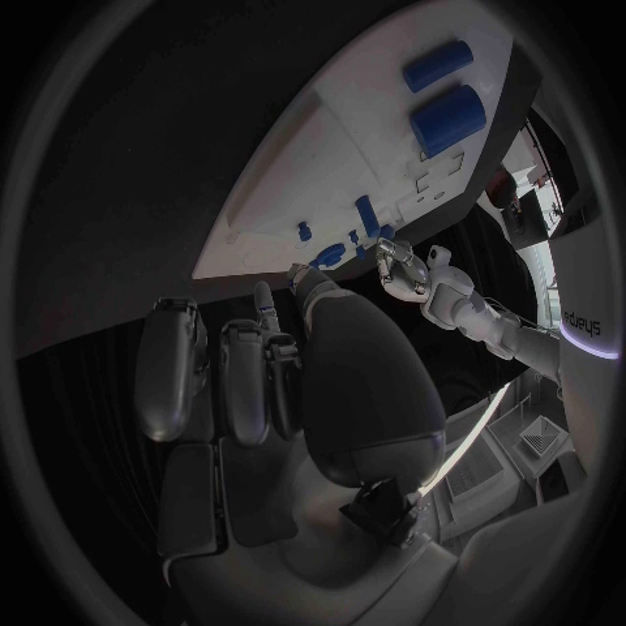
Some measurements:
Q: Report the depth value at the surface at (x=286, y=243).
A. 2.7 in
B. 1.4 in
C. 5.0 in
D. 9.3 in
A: D
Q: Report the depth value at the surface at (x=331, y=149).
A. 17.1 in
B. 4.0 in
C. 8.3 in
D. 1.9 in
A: B
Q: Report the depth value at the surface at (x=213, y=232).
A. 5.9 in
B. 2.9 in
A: A
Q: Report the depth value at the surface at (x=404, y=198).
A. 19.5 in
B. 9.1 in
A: B
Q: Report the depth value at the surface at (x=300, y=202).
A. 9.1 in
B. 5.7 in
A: B
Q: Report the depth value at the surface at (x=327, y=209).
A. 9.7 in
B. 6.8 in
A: B
